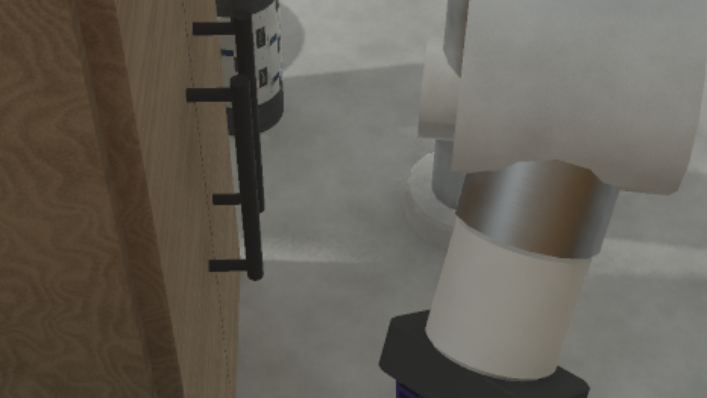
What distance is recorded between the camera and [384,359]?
54.0 centimetres

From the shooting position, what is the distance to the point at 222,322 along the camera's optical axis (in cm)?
82.6

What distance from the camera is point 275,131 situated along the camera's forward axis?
1.18 m

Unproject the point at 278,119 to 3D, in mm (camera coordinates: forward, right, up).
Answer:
(1183, -80, 85)

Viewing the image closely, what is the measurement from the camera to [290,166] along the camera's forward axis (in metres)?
1.14

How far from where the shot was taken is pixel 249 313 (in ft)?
3.31

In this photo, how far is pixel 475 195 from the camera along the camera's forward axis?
0.49 m

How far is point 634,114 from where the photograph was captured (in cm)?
44.9

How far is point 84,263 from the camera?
48.9 centimetres

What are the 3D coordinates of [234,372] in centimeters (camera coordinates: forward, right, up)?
(93.5, -10.0, -14.6)

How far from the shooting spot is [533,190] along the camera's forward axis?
1.553 feet
